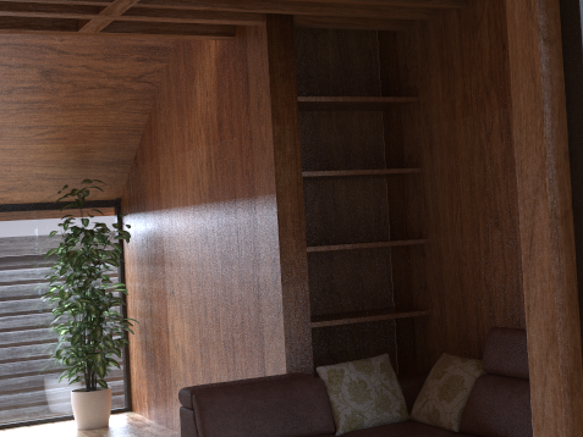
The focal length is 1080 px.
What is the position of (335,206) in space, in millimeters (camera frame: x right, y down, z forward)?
(244, -64, 5975)

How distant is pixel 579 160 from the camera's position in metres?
1.99

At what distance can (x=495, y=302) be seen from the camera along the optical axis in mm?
5138

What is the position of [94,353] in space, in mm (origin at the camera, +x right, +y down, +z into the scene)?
(-1310, 906, 7505)

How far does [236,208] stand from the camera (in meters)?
5.91

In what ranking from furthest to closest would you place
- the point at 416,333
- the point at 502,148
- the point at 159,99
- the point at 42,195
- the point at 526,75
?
the point at 42,195 → the point at 159,99 → the point at 416,333 → the point at 502,148 → the point at 526,75

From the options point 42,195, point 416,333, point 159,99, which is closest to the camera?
point 416,333

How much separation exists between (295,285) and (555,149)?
347cm

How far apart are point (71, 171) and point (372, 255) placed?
2.61m

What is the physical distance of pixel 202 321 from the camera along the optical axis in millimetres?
6541

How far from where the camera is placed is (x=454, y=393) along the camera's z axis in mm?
4847

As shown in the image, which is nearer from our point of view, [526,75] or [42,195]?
[526,75]

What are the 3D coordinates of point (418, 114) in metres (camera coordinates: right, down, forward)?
(0.68, -0.56, 5.73)

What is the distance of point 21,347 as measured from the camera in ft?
25.8

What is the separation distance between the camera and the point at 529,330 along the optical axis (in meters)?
2.08

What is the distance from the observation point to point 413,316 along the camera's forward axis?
589 centimetres

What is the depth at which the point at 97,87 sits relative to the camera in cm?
698

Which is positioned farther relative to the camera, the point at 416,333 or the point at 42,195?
the point at 42,195

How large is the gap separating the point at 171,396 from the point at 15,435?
114cm

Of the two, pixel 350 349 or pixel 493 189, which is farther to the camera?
pixel 350 349

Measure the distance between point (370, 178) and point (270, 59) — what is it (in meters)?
1.03

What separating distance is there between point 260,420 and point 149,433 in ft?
7.95

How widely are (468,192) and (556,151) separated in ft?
10.9
